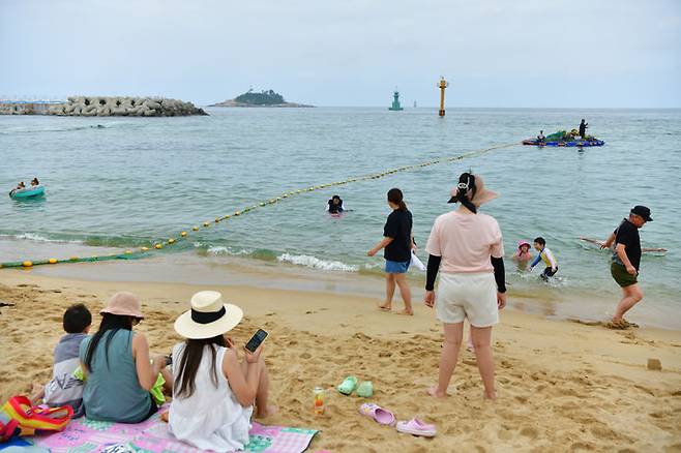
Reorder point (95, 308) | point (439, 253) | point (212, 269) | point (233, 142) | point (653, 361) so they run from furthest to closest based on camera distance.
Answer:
point (233, 142)
point (212, 269)
point (95, 308)
point (653, 361)
point (439, 253)

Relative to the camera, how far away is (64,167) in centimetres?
2394

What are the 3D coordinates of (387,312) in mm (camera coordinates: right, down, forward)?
(633, 1162, 6957)

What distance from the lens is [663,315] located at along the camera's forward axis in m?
7.61

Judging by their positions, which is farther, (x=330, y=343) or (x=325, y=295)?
(x=325, y=295)

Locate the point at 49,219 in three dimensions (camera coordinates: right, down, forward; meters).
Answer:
(-7.84, -0.18, 13.93)

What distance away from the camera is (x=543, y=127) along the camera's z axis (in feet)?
226

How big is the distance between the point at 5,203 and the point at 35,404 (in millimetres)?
14687

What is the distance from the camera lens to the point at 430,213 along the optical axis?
14984mm

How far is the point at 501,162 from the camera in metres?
28.0

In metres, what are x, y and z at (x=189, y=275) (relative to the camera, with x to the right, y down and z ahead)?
(-2.71, 0.88, 9.30)

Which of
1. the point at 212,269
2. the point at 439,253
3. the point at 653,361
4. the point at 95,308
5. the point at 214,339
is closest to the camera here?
the point at 214,339

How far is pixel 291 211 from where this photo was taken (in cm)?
1484

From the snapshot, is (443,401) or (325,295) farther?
(325,295)

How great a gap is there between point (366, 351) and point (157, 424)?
2.38m

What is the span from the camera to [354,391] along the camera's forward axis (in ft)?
14.6

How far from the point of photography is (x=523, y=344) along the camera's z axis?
19.2 feet

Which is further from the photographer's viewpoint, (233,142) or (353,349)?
(233,142)

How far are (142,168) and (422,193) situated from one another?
1356 cm

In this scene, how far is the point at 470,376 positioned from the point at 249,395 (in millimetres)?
2207

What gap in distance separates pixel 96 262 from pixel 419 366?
743 centimetres

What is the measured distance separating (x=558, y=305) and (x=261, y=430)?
5.80 meters

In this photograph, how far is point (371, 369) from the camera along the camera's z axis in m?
4.93
